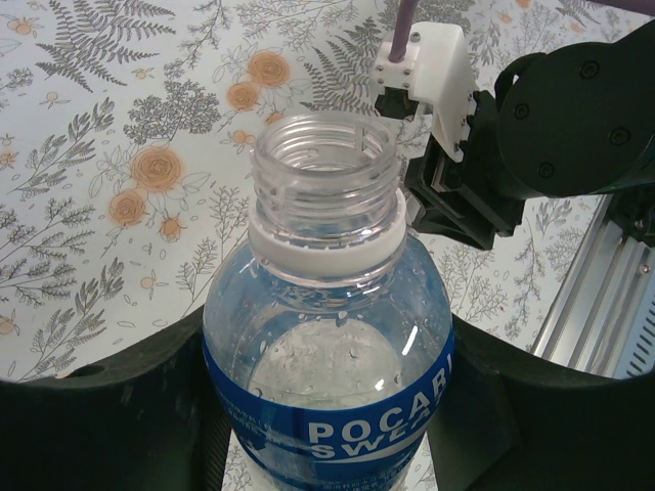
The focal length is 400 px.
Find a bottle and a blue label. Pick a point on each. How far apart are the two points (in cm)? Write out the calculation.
Bottle: pixel (329, 343), depth: about 9.2 cm
Blue label: pixel (353, 449), depth: about 9.1 cm
Difference in the image plane: about 2.5 cm
Depth difference = 9.2 - 9.1 = 0.1 cm
Total distance = sqrt(difference in the image plane^2 + depth difference^2) = sqrt(2.5^2 + 0.1^2) = 2.5 cm
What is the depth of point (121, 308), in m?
0.31
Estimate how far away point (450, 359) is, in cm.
10.1
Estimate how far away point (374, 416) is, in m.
0.09
